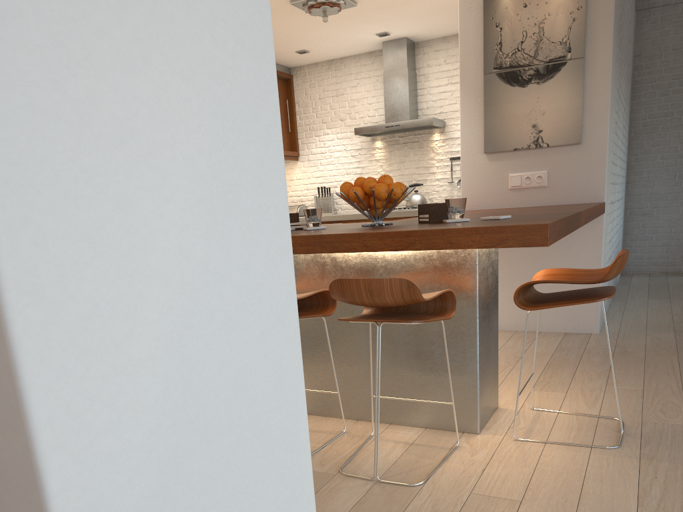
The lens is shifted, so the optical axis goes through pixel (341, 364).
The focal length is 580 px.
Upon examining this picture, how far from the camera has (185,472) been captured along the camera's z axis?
0.67 metres

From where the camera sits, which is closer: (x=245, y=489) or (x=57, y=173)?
(x=57, y=173)

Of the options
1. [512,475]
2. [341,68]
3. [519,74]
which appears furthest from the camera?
[341,68]

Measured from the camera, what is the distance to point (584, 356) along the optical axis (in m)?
3.66

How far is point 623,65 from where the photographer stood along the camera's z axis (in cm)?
483

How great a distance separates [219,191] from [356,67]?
7425 millimetres

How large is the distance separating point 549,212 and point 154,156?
2.55 metres

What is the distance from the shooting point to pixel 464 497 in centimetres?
204

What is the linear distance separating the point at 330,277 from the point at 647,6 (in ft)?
19.5

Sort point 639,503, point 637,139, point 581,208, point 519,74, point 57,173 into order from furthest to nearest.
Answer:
1. point 637,139
2. point 519,74
3. point 581,208
4. point 639,503
5. point 57,173

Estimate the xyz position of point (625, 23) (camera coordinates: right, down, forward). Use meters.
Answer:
(2.30, -2.77, 4.72)

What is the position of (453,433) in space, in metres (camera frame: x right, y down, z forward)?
(0.50, 0.31, 2.60)

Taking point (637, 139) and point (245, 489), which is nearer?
point (245, 489)

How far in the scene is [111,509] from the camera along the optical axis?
0.58 metres

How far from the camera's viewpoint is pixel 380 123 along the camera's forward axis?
7.28 meters

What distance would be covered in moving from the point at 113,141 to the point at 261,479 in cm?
47

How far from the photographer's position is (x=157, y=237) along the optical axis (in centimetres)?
61

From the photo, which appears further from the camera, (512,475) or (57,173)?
(512,475)

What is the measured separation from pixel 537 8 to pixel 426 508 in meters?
3.52

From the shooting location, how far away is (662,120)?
6442 mm

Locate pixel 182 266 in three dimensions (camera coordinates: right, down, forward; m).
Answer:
(-0.18, -0.11, 0.65)

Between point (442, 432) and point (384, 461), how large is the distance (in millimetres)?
385

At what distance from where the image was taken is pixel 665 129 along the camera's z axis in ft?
21.2
